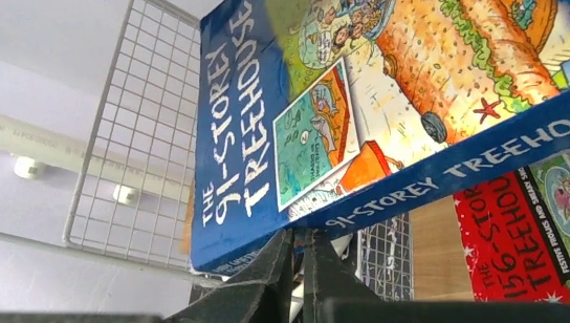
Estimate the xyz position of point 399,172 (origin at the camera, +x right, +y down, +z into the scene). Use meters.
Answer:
(0.029, 0.003, 0.112)

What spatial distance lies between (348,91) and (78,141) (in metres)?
0.31

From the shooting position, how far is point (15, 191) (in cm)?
72.4

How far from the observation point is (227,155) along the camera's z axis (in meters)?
0.19

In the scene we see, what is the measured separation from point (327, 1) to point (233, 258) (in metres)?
0.10

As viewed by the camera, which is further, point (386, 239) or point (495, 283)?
point (386, 239)

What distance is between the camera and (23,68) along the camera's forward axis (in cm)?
75.5

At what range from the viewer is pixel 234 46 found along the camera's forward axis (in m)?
0.21

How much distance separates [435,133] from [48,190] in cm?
76.4

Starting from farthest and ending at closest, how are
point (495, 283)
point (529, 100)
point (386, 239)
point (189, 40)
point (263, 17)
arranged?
point (386, 239)
point (189, 40)
point (495, 283)
point (263, 17)
point (529, 100)

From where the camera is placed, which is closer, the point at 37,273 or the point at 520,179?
the point at 520,179

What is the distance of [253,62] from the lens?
0.633 ft

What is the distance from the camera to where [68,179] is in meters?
0.77

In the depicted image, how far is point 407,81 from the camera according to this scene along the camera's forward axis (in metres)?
0.12

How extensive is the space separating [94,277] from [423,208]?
576 mm

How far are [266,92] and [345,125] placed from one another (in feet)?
0.17

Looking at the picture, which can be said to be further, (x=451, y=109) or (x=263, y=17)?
(x=263, y=17)

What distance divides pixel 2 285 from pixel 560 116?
2.598ft

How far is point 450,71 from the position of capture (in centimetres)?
10.7

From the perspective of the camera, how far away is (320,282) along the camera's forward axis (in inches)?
3.70

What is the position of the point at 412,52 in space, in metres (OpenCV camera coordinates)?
(0.034, -0.029, 0.119)

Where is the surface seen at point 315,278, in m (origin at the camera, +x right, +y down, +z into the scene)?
(0.007, 0.025, 0.096)

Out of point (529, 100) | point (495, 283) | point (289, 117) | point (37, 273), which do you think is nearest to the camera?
point (529, 100)
